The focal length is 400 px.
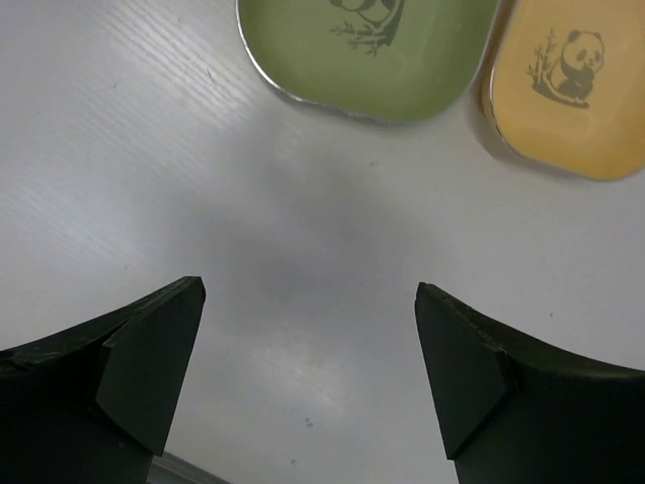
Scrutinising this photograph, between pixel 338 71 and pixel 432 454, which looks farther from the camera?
pixel 432 454

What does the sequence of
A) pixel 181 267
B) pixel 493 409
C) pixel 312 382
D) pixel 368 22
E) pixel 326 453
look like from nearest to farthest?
pixel 493 409, pixel 368 22, pixel 181 267, pixel 312 382, pixel 326 453

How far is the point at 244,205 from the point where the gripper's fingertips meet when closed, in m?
0.130

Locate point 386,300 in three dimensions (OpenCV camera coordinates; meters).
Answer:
(0.049, 0.042, 0.301)

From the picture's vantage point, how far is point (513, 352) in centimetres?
8.0

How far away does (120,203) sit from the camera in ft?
0.822

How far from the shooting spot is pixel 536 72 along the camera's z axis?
0.270 m

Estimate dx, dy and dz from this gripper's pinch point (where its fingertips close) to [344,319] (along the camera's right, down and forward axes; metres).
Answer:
(0.022, 0.039, 0.149)

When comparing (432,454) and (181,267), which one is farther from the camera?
(432,454)

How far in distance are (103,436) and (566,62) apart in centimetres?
33.3

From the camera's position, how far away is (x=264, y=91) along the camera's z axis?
0.806 feet

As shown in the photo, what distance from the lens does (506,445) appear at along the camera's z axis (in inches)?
2.98

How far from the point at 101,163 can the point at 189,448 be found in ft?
0.731

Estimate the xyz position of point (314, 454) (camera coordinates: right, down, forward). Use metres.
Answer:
(-0.006, 0.175, 0.331)

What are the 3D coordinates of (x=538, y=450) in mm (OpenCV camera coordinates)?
(37, 35, 67)

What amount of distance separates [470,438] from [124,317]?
0.299 feet

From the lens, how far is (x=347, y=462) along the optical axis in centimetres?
33.9

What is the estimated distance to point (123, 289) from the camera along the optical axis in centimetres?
26.6

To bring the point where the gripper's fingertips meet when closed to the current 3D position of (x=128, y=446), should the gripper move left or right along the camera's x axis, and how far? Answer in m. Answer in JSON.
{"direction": "left", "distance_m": 0.042}

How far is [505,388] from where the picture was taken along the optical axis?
0.075 metres

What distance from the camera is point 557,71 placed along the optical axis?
272 millimetres

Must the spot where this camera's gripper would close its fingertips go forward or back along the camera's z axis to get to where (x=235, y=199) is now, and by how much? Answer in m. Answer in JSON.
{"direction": "forward", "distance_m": 0.112}

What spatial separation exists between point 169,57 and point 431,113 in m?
0.159

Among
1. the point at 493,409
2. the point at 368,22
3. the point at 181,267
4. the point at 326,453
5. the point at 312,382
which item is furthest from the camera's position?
the point at 326,453

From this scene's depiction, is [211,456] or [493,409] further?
[211,456]

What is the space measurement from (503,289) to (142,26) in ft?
1.017

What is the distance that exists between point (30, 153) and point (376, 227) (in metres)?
0.223
